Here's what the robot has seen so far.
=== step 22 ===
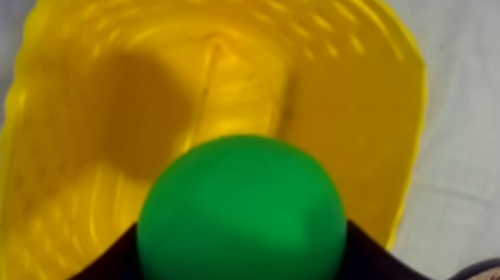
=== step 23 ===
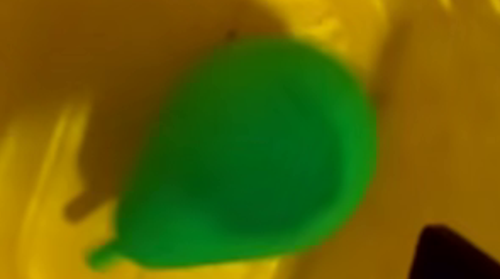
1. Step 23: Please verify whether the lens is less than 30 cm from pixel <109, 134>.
Yes.
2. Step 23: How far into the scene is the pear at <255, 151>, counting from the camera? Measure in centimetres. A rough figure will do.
That's 20 cm.
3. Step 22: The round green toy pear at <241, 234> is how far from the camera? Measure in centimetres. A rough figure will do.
I'd estimate 10 cm.
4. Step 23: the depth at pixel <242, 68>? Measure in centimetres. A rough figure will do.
Pixel <242, 68> sits about 21 cm away.
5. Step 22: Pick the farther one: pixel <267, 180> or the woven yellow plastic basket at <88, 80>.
My answer is the woven yellow plastic basket at <88, 80>.
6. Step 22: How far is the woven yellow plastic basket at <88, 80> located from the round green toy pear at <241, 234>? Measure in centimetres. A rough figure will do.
Estimated: 17 cm.
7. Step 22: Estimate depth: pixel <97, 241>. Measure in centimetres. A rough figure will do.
Pixel <97, 241> sits about 25 cm away.
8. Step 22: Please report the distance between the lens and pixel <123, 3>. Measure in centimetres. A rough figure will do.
Estimated at 20 cm.
